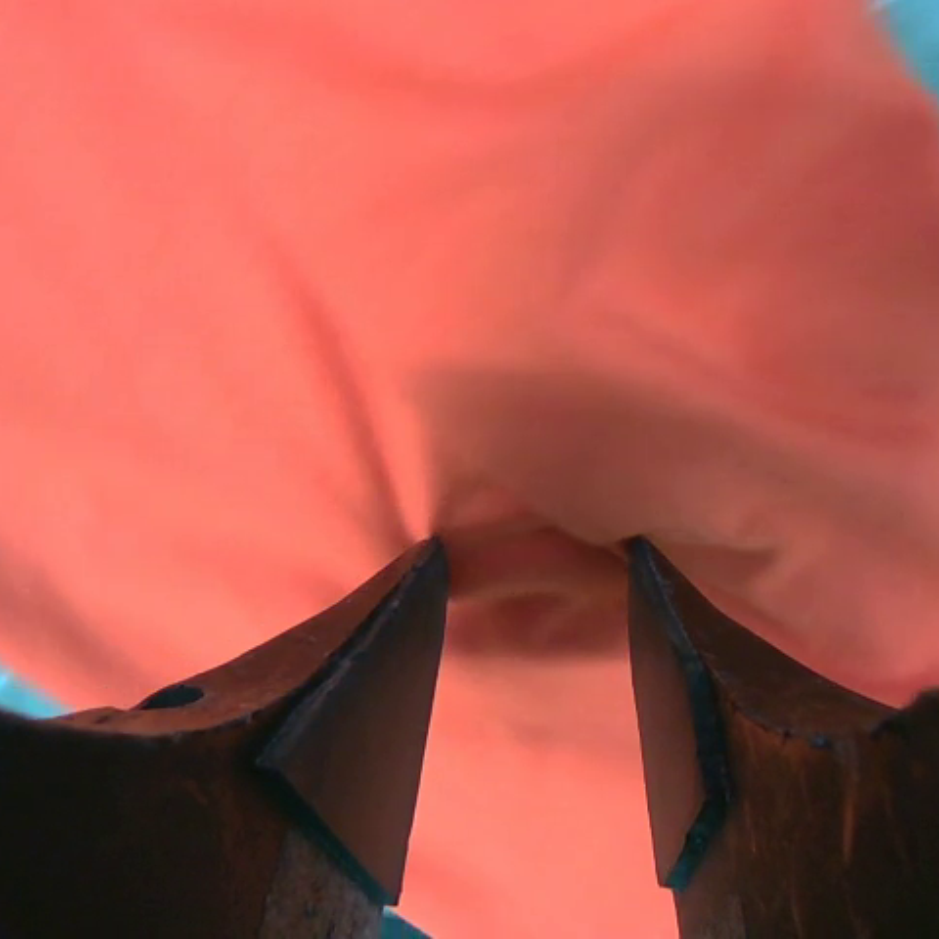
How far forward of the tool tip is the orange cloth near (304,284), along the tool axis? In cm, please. 2.4
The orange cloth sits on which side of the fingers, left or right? left
